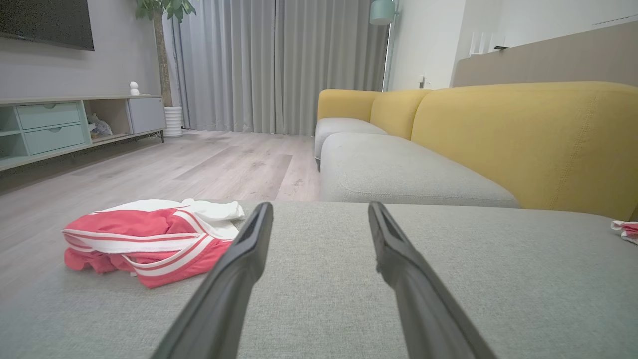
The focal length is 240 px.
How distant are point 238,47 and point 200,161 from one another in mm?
2137

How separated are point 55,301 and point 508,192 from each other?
1035 millimetres

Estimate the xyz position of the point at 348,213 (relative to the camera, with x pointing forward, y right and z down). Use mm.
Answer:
(442, 53, 41)

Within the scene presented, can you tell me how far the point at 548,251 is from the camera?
354mm

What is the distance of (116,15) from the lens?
227.8 centimetres

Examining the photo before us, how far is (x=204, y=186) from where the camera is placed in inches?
60.12

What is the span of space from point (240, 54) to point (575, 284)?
391.4cm

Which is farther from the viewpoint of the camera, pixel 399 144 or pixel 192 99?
pixel 192 99

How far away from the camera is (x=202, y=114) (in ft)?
11.723

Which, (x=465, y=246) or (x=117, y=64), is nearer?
(x=465, y=246)

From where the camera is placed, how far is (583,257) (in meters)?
0.348

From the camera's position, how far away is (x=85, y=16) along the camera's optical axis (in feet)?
6.089

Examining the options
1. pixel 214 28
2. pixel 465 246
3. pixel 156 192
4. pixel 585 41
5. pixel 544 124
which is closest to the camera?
pixel 465 246

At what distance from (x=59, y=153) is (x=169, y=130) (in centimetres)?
147.7

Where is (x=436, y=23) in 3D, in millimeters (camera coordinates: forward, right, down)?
(1985, 983, -1403)

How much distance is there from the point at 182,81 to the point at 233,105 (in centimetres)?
76.8

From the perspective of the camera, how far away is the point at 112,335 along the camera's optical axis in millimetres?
207

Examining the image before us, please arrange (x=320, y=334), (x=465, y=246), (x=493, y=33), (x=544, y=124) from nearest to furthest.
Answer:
(x=320, y=334) < (x=465, y=246) < (x=544, y=124) < (x=493, y=33)

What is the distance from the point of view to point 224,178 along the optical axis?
1711mm

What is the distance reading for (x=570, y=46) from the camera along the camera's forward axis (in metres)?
0.894

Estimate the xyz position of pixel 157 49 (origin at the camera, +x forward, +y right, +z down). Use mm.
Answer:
(2885, -1977, -1726)

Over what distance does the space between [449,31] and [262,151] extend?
6.236ft

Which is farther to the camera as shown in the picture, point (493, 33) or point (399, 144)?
point (493, 33)
